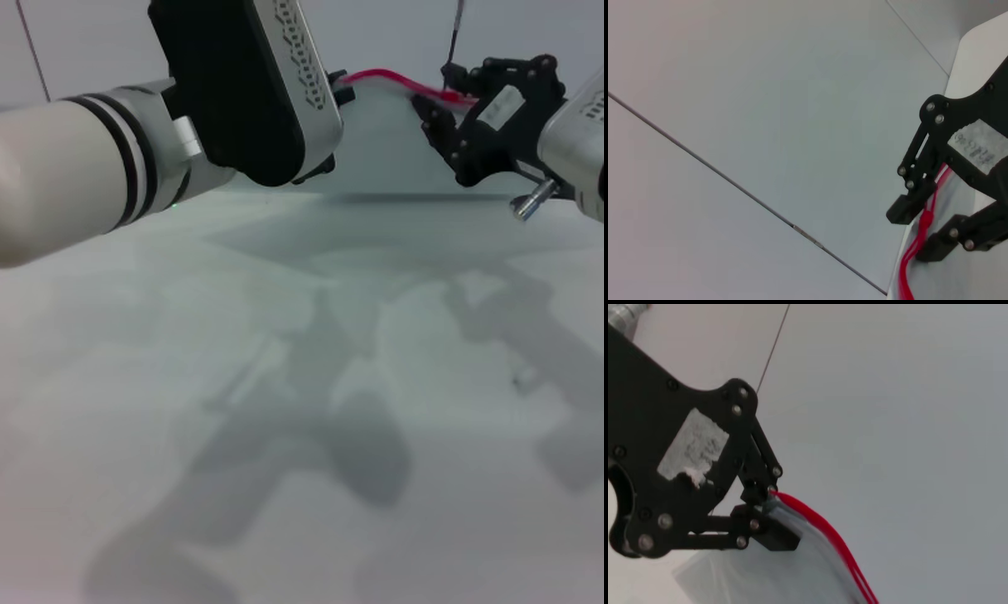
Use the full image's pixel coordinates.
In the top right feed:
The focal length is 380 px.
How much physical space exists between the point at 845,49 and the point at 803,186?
188 mm

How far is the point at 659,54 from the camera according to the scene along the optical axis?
346 millimetres

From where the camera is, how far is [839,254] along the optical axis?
1.449 feet

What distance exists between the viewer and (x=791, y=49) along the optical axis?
17.08 inches

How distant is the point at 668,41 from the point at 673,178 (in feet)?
0.416

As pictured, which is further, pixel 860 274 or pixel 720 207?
pixel 860 274

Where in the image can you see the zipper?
(920, 240)

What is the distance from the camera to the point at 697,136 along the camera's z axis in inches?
14.08

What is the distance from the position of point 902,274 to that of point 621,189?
337mm

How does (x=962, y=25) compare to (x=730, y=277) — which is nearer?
(x=730, y=277)

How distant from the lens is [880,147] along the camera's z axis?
1.656ft

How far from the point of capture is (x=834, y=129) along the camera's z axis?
45.9cm

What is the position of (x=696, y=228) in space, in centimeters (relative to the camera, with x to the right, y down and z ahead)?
(-9.7, 7.0, 34.6)

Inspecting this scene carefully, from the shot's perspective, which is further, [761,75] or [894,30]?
[894,30]

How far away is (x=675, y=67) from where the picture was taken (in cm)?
35.3

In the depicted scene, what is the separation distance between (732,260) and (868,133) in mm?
237

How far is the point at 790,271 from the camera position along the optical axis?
0.399 metres

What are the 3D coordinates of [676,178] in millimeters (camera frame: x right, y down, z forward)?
(-114, 25, 342)
